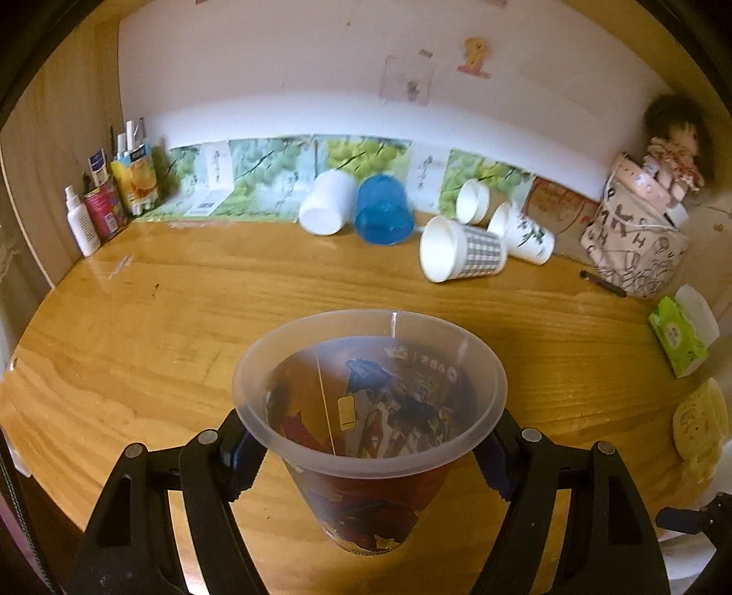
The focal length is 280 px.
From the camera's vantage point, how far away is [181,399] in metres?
0.189

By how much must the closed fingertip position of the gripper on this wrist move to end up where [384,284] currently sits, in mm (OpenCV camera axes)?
(19, -58, 172)

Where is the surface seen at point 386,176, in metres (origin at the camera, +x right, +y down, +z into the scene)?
(0.027, -0.182, 0.365)

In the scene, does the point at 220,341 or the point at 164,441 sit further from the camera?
the point at 220,341

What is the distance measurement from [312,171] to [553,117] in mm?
412

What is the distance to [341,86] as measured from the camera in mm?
314

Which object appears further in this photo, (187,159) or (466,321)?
(187,159)

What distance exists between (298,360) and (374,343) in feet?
0.102

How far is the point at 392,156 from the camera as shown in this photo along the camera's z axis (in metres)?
0.393

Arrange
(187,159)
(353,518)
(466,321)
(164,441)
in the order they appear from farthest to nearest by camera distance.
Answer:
(187,159)
(466,321)
(164,441)
(353,518)

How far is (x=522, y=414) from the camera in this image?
0.677 ft

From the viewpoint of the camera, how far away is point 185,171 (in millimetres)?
413

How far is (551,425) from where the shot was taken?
0.199 m

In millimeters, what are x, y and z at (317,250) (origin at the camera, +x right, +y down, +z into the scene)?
(-60, -68, 333)

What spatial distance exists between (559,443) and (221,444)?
258 mm

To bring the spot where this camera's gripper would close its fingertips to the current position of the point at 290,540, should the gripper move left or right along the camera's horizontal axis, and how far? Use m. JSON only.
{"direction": "left", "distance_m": 0.050}

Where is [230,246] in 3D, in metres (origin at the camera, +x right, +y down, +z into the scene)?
(-0.177, -0.077, 0.329)

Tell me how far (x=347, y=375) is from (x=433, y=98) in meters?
0.401

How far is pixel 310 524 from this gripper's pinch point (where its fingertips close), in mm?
116

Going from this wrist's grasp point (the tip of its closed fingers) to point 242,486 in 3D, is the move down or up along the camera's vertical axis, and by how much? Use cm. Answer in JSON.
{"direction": "down", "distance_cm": 1.9}

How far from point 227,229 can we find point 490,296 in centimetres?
36.0

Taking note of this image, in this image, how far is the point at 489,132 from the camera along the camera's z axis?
0.342 m

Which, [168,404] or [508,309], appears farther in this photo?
[508,309]

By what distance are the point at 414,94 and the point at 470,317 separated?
1.052 ft

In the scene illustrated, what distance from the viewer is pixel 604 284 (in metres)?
0.347

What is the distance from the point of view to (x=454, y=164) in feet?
1.277

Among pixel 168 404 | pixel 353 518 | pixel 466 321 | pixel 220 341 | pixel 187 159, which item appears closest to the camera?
pixel 353 518
